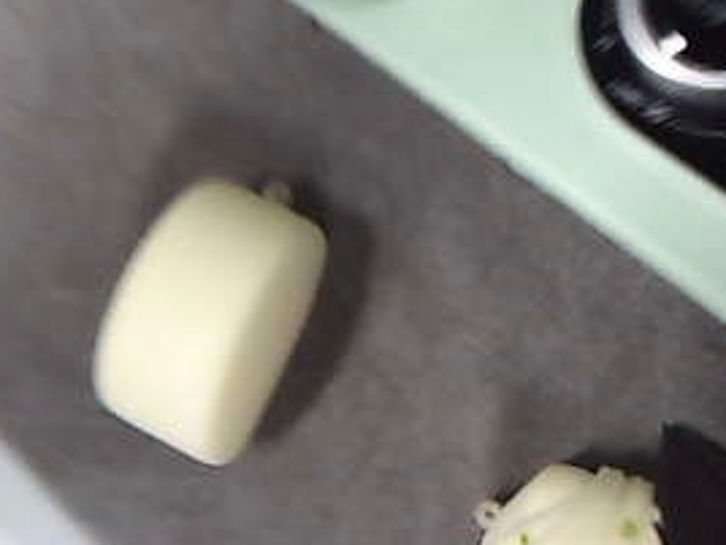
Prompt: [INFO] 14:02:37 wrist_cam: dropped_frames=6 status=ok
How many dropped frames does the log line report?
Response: 6 frames

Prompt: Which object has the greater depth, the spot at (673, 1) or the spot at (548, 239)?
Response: The spot at (548, 239)

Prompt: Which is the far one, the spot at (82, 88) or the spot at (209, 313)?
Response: The spot at (82, 88)

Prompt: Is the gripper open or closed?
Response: It isn't possible to tell, because the gripper's jaws can't be clearly seen in the photo.

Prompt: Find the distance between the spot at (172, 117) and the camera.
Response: Roughly 32.8 cm

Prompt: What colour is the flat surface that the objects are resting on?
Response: Dark grey-brown

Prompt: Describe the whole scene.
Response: A smooth, cream-coloured, rounded block with a small loop at one end lies on a dark grey-brown surface. Part of a pale green object with a round black and silver fitting fills the upper right corner. At the bottom right, another cream item with green flecks sits next to something dark, partly cut off by the edge.

